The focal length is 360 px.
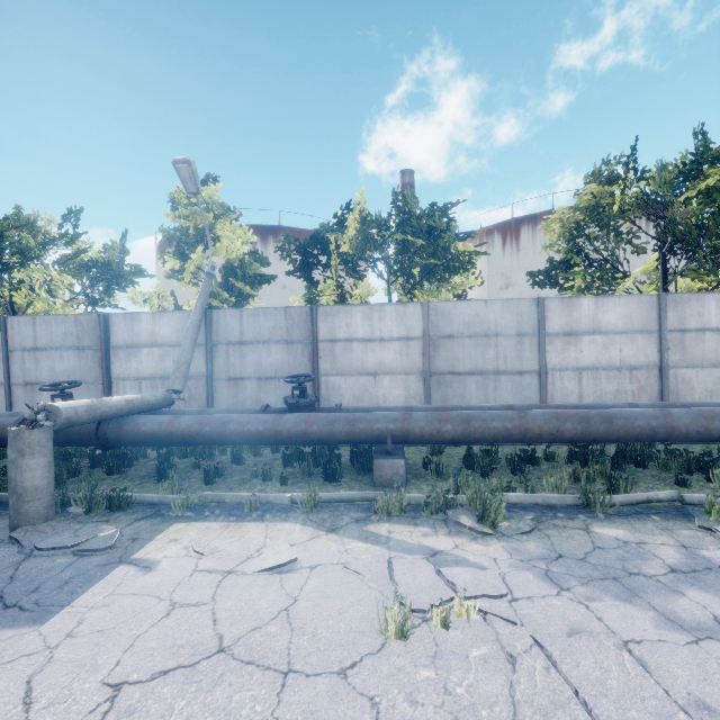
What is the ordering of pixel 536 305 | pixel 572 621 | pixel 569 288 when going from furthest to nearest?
1. pixel 569 288
2. pixel 536 305
3. pixel 572 621

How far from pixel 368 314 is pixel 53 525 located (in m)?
7.20

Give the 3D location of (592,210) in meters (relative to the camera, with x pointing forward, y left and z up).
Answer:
(10.34, -6.67, 4.28)

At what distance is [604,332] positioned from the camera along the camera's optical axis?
29.6 feet

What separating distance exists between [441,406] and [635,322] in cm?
572

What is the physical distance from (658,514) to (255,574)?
215 inches

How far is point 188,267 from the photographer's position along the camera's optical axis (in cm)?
1471

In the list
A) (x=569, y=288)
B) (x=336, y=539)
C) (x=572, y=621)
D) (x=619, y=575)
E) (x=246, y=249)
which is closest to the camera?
(x=572, y=621)

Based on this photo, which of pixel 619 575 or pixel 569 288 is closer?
pixel 619 575

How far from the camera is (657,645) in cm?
280

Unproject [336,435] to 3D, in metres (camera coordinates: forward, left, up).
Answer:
(6.45, 0.41, -1.36)

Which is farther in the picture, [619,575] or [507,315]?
[507,315]

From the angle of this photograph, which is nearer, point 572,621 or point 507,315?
point 572,621

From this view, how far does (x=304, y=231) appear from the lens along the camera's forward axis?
77.3 metres

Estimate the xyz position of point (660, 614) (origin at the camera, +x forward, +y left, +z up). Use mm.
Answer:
(3127, -2614, -2213)

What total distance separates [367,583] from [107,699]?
2.17 metres

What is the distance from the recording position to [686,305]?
888 cm

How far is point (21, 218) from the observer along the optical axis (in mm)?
12805

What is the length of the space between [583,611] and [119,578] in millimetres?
4597

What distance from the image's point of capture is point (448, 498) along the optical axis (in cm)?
528

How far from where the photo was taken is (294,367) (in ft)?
31.4

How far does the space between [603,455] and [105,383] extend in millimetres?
12046

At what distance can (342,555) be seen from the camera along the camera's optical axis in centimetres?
421
